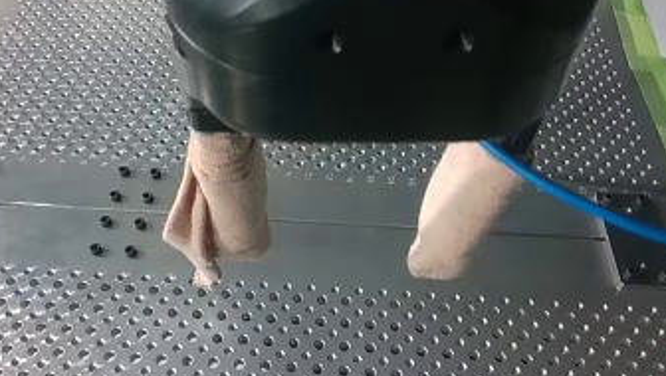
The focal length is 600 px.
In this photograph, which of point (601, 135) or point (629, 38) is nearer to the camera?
point (601, 135)

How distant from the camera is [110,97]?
0.642 meters

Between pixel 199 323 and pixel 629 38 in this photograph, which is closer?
pixel 199 323

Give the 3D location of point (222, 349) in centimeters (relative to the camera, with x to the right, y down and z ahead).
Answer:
(-8.5, 12.5, 46.3)

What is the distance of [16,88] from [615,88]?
651 millimetres

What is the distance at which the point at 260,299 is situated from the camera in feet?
1.615

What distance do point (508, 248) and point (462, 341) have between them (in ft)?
0.339

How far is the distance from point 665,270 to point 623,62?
285 millimetres

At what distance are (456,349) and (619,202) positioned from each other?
0.221 meters

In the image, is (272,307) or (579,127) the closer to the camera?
(272,307)

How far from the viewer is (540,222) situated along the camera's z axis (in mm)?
553

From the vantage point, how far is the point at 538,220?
55.4cm

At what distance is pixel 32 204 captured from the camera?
1.795 feet

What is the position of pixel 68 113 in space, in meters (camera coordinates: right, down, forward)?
(-0.276, -0.078, 0.624)

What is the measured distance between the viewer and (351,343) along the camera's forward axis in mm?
470

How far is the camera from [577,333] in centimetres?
48.4

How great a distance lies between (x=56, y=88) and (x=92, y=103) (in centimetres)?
5.0

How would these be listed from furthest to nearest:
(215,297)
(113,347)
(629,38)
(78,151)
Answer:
(629,38)
(78,151)
(215,297)
(113,347)

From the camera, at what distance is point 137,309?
48.2 centimetres

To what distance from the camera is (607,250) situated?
535 mm

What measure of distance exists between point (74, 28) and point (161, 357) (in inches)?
17.66

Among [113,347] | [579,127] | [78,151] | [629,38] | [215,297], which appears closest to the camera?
[113,347]

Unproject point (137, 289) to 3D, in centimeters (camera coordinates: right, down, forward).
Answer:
(-16.2, 8.5, 49.3)
